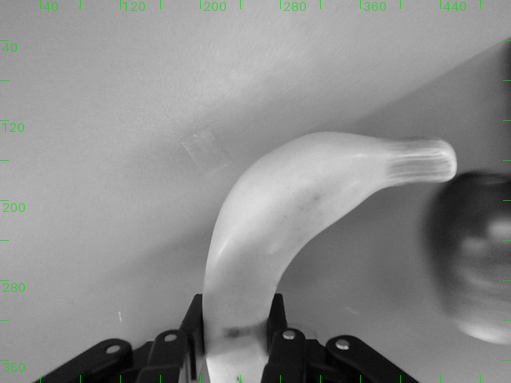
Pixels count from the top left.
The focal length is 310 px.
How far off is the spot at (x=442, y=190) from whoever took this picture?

It's about 22.6 centimetres away.

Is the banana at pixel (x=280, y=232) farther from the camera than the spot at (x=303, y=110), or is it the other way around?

The spot at (x=303, y=110) is the more distant one.

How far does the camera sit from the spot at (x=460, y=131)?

It's roughly 21.6 centimetres from the lens.

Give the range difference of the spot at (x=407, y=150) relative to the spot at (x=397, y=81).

Around -8.0 centimetres, I think.

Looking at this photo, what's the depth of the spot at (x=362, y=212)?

Maybe 23.5 centimetres.

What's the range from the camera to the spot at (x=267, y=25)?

Looks like 19.8 centimetres.

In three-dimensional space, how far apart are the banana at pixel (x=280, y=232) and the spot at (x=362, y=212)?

Best guess: 13.6 centimetres.

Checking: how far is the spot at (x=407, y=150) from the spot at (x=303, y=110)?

~10.0 centimetres

